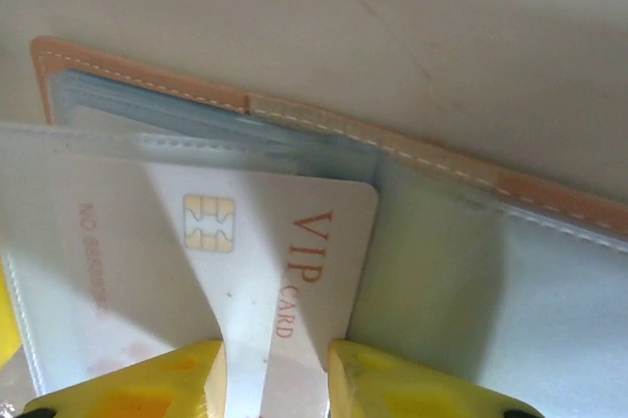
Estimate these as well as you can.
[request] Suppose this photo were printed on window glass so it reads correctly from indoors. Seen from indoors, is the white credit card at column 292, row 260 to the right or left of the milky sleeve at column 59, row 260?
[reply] right
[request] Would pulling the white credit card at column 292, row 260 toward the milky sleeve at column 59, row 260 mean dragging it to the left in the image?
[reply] yes
